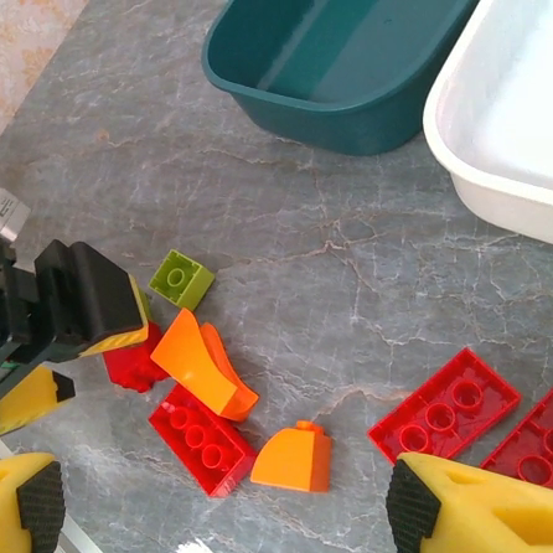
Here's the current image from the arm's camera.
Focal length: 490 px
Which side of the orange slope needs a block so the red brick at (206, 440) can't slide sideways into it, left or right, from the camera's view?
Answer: left
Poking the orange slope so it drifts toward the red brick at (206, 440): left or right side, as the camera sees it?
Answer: right
